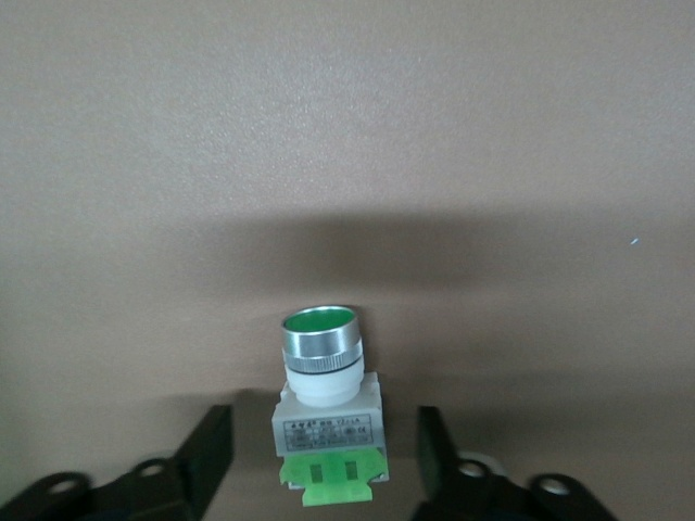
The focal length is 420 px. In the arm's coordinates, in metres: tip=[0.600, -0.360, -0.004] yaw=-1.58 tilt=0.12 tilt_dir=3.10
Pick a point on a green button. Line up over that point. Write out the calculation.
Green button: pixel (324, 407)
Spot straight below the gripper: (324, 424)
Gap right in the picture ≈ 0.002 m
Gap up in the picture ≈ 0.018 m
Picture right, in the arm's axes = (cos(yaw), sin(yaw)) = (cos(-1.58), sin(-1.58)) = (-0.009, -1.000)
Picture up, in the arm's axes = (-sin(yaw), cos(yaw)) = (1.000, -0.009)
Move = gap right × picture right + gap up × picture up = 0.002 × (-0.009, -1.000) + 0.018 × (1.000, -0.009) = (0.018, -0.002) m
New position = tip + move = (0.600, -0.360) + (0.018, -0.002) = (0.618, -0.362) m
Distance to move = √(0.018² + (-0.002)²) = 0.018 m
Lined up already (within 0.02 m)? 0.018 < 0.02, so yes
